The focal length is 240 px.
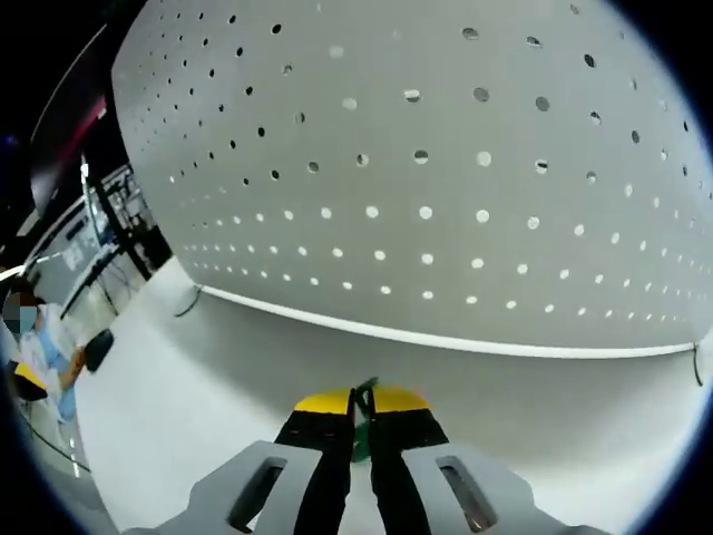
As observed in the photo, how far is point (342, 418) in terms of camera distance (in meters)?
0.074

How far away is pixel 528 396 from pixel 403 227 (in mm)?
134

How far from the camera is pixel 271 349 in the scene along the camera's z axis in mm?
183

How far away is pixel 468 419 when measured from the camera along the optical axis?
113 millimetres

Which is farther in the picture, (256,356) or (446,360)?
(256,356)

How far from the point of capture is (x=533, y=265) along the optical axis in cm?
9.3

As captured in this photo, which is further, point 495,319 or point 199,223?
point 199,223

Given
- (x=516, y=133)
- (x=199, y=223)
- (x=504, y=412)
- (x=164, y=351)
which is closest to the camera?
(x=516, y=133)

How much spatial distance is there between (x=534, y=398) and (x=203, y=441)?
0.240 m

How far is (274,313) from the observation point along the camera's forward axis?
8.45 inches

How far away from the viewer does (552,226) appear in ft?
0.253

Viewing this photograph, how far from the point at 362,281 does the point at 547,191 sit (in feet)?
0.369

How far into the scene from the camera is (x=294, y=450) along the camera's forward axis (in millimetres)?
53

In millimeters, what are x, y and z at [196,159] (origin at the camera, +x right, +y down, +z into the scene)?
(-117, -82, 122)

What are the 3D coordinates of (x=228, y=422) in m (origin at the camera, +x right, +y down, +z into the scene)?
(-0.100, 0.111, 0.132)

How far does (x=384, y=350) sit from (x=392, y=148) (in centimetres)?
13.2

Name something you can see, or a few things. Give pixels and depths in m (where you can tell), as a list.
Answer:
- white perforated mounting plate (446, 178): 0.086 m
- white table (168, 390)

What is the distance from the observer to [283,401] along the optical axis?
0.144 m
